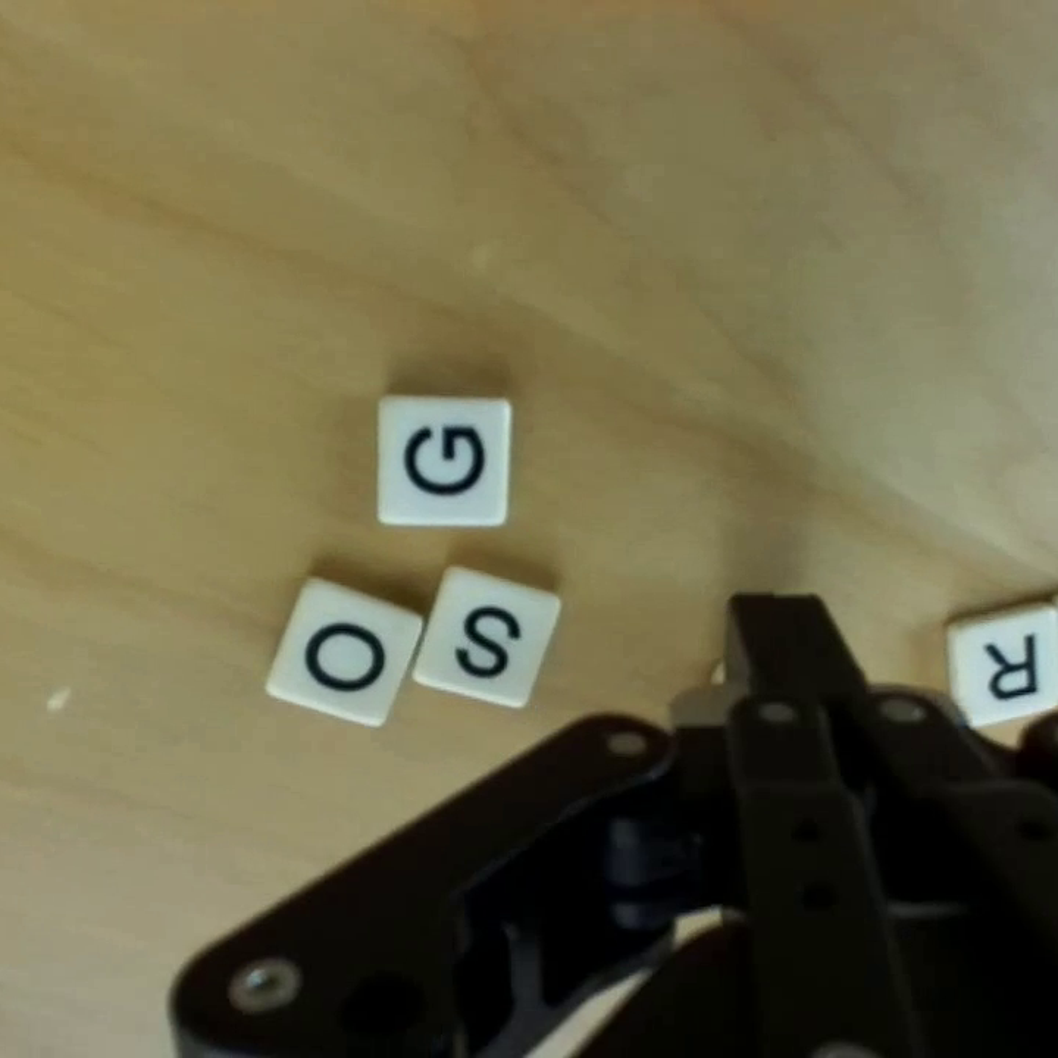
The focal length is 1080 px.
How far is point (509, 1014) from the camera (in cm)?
10.2
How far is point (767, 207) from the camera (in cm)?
15.8
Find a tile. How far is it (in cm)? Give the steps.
Position in the image: (337, 673)
Edges: (285, 633), (403, 675)
Span in the image = √((403 - 285)² + (675 - 633)²) = 125 px
Actual span ≈ 1.8 cm
Distance from the camera = focal length × actual span / span in the image = 1080 × 1.8 / 125 = 15.6 cm
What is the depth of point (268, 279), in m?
0.148
